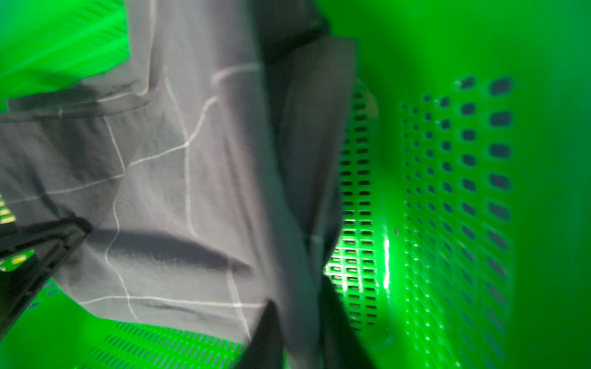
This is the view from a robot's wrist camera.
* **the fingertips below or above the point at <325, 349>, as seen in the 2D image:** Above.
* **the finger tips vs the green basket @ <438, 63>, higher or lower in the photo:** Lower.
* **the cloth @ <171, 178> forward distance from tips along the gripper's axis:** 36mm.
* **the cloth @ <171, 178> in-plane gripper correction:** 67mm left and 38mm up.
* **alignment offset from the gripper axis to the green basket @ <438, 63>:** 52mm right and 89mm up.
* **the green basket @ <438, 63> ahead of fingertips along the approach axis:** 23mm.
